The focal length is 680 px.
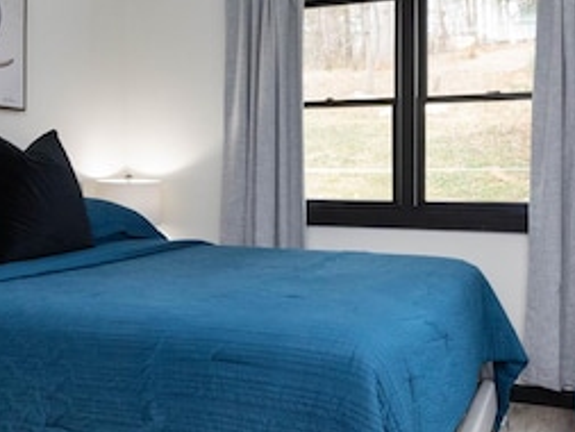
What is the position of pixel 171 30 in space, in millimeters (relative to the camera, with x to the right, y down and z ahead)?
(-710, -1145, 4191)

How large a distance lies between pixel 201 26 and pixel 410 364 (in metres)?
3.01

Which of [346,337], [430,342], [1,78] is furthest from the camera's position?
[1,78]

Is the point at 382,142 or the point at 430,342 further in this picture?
the point at 382,142

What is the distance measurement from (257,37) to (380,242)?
1342 millimetres

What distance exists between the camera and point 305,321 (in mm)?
1561

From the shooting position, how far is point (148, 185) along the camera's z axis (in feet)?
12.7

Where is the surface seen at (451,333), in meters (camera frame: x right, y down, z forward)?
(0.48, 0.34, 2.01)

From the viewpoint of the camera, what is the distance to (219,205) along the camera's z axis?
410cm

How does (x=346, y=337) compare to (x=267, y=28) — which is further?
(x=267, y=28)

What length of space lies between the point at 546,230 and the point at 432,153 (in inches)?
28.8

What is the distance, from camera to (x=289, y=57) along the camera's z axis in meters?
3.76

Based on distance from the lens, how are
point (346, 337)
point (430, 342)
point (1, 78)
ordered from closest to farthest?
1. point (346, 337)
2. point (430, 342)
3. point (1, 78)

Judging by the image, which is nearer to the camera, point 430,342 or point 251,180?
point 430,342

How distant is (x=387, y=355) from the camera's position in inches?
58.9

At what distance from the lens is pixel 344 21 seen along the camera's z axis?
12.6 ft

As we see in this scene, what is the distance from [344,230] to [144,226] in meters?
1.12

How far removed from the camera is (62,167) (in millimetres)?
2778

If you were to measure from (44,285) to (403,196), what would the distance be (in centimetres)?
217

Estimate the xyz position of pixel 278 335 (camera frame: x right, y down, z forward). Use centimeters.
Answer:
(-2, 26, 149)

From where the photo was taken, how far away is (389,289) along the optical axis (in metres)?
2.03

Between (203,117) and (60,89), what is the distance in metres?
0.83

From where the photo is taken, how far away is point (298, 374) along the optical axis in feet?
4.67
